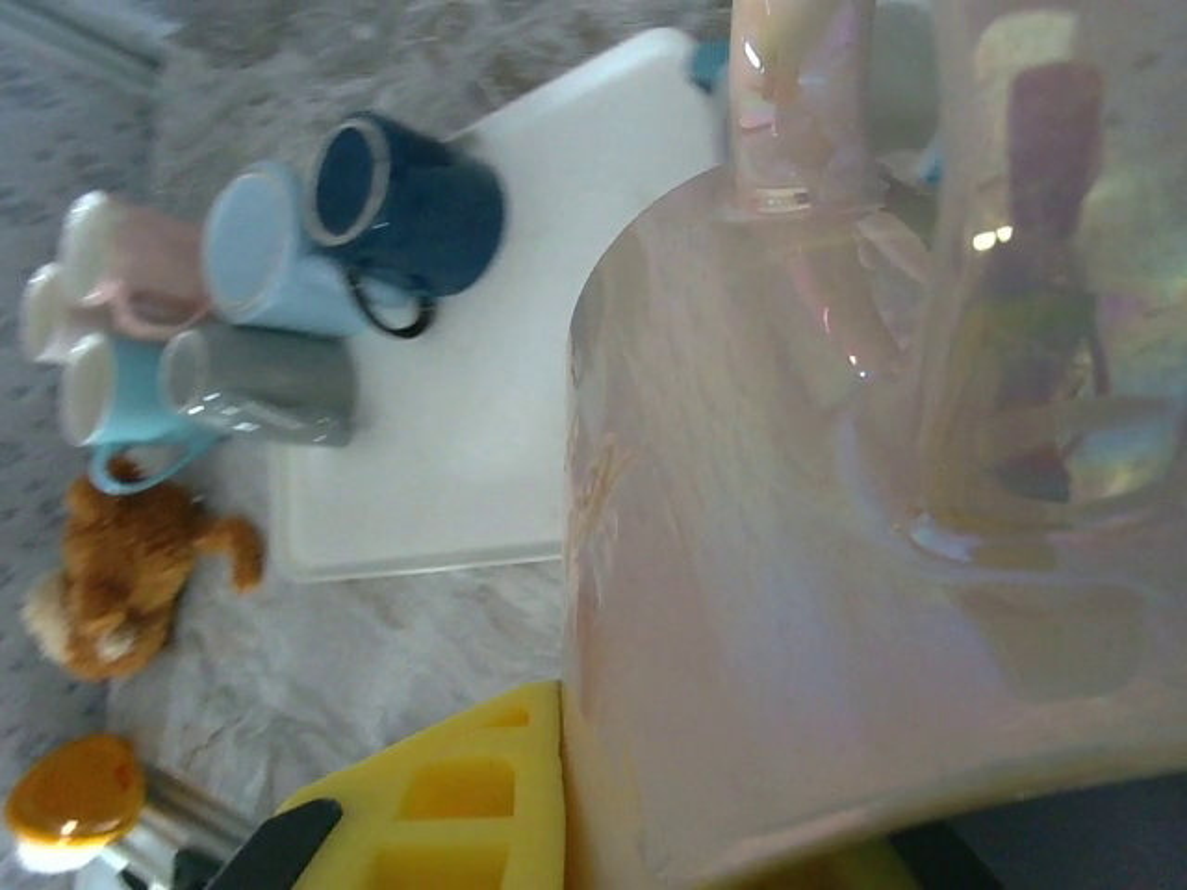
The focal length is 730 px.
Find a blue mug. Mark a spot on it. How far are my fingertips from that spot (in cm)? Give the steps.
Where the fingertips would meet: at (604, 720), depth ≈ 9.3 cm
Blue mug: at (410, 212), depth ≈ 38.9 cm
Forward = object depth - fingertip depth = 38.9 - 9.3 = 29.6 cm
Right of the fingertips ≈ -10.1 cm
Down from the fingertips ≈ -16.1 cm
Distance = √(forward² + right² + down²) = √(29.6² + (-10.1)² + (-16.1)²) = 35.2 cm
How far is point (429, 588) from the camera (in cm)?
45.9
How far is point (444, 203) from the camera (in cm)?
40.4
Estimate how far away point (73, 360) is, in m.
0.551
